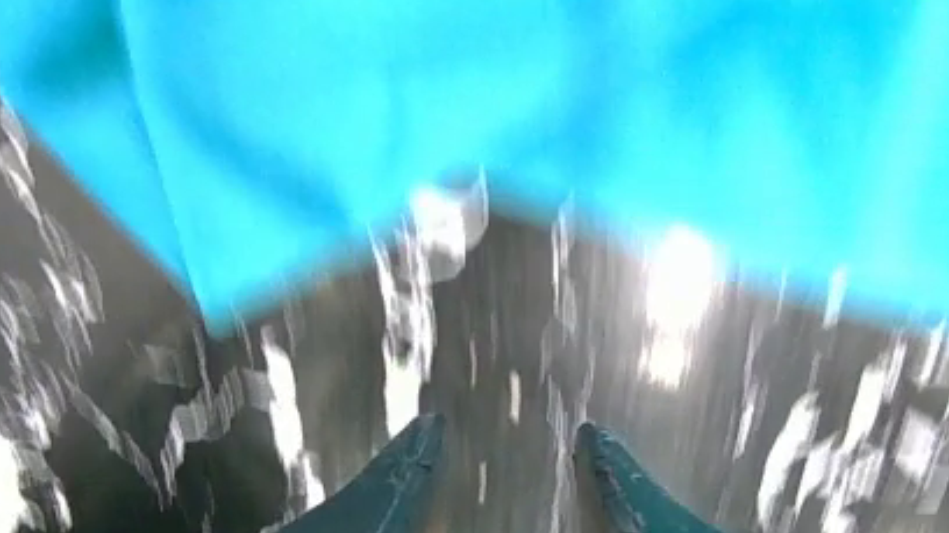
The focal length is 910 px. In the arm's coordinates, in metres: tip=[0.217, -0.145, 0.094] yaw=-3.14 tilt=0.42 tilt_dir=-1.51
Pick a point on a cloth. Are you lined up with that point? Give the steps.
Cloth: at (910, 26)
Where the gripper would land: (526, 255)
Error right in the image ≈ 0.083 m
Error up in the image ≈ 0.057 m
Image right, in the arm's axes = (cos(yaw), sin(yaw)) = (cos(-3.14), sin(-3.14)) = (-1.000, -0.002)
Image up, in the arm's axes = (-sin(yaw), cos(yaw)) = (0.002, -1.000)
Move = error right × image right + error up × image up = 0.083 × (-1.000, -0.002) + 0.057 × (0.002, -1.000) = (-0.083, -0.057) m
New position = tip + move = (0.217, -0.145) + (-0.083, -0.057) = (0.134, -0.202) m
Distance to move = √((-0.083)² + (-0.057)²) = 0.101 m
Lined up (within 0.02 m)? 0.101 ≥ 0.02, so no
